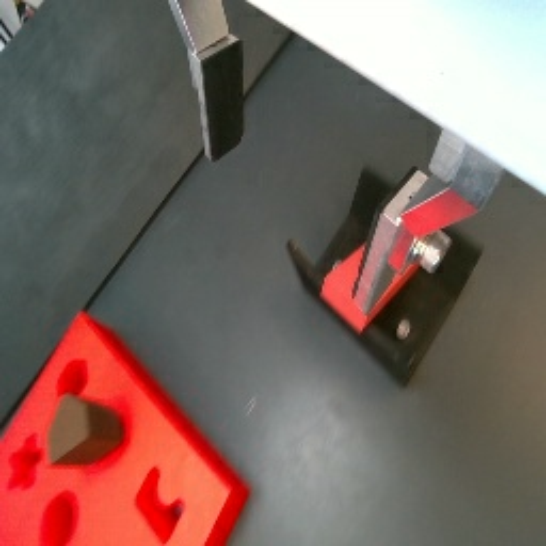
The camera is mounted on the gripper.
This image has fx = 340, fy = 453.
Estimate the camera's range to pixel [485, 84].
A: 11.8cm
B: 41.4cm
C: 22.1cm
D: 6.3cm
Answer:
D
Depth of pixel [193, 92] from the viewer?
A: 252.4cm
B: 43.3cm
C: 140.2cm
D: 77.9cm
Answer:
B
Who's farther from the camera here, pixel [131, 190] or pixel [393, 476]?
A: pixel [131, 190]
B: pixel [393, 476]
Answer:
A
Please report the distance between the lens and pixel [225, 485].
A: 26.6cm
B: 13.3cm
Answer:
A
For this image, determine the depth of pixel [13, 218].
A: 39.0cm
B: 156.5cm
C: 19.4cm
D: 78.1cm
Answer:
A
